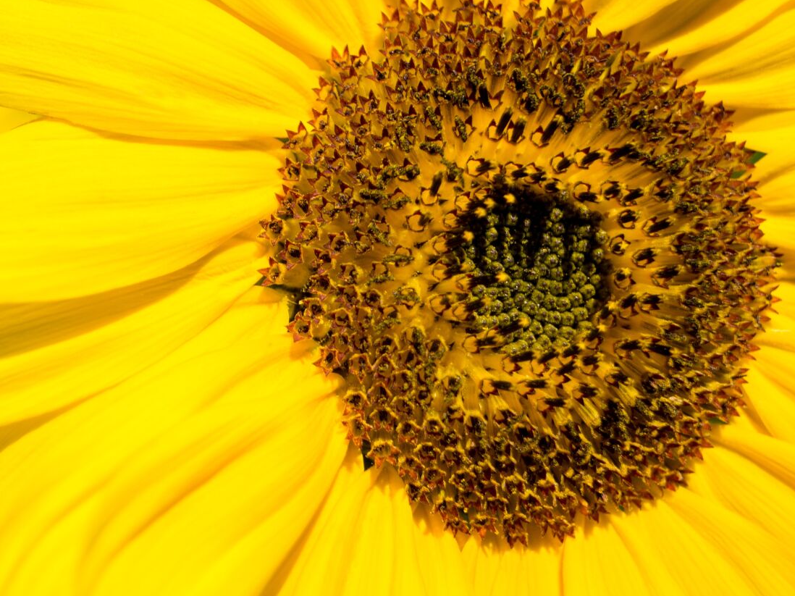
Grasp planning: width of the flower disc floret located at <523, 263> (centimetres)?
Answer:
7.1 cm
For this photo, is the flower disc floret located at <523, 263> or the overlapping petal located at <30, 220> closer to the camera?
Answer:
the overlapping petal
